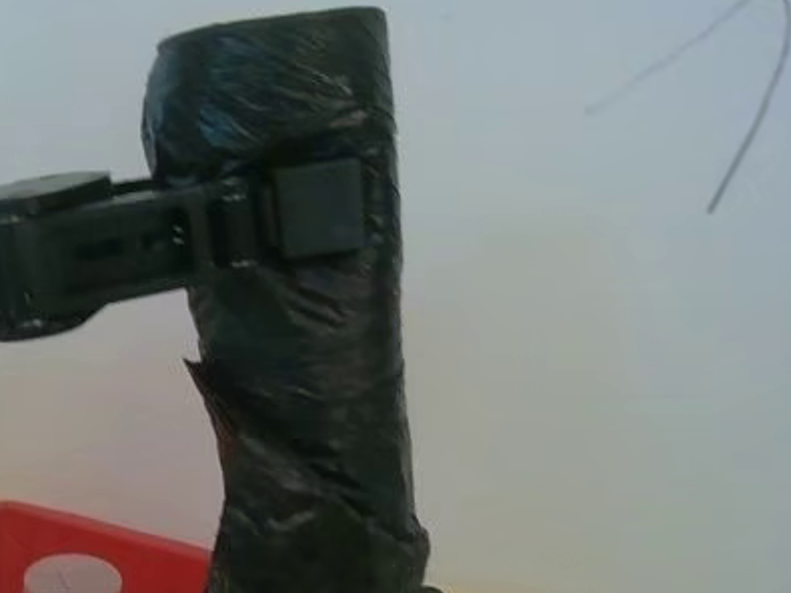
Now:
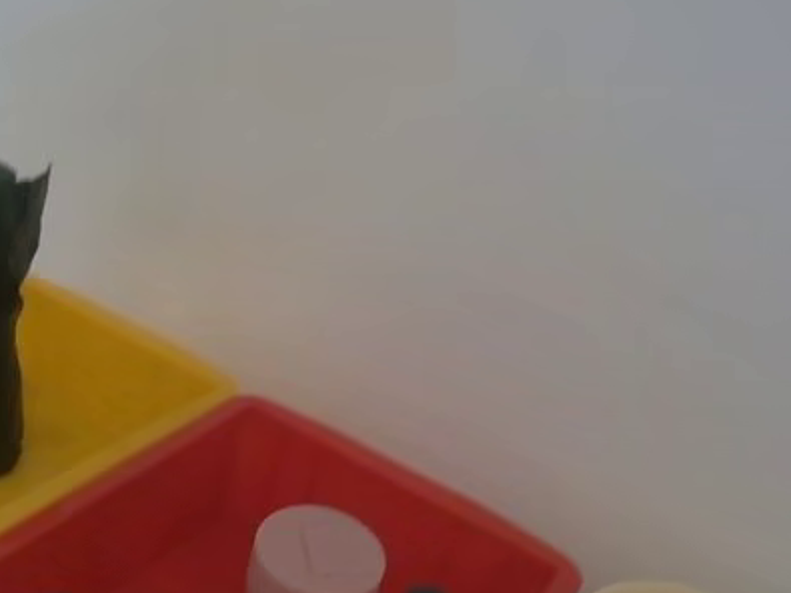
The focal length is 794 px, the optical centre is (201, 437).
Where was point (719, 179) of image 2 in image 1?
hidden
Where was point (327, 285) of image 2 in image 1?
[48, 412]
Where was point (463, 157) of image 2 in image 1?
[128, 305]
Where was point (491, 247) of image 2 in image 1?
[160, 364]
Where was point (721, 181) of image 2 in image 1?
hidden
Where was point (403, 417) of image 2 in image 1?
[125, 503]
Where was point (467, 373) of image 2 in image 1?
[163, 458]
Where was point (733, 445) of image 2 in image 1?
hidden
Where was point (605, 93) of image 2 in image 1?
hidden
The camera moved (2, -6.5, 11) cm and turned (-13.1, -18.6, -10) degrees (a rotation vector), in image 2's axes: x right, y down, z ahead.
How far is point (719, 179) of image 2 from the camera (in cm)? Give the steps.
In image 1: hidden, so can't triangulate
Depth ≈ 31.6 cm
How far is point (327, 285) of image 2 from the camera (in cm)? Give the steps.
In image 1: (48, 412)
Lens distortion: small
Without the rotation = (48, 412) rotated by (13.1, 18.6, 10) degrees = (331, 222)
Disparity in y = 222 - 285 = -63 px
Pixels from centre = 222 - 437 = -215 px
Depth = (focal length × move down - pixels from centre × move ahead) / disparity = (794 × (-6.5) - (-215) × 11) / (-63) = (-5161 - (-2365)) / (-63) = -2796 / (-63) = 44.4 cm
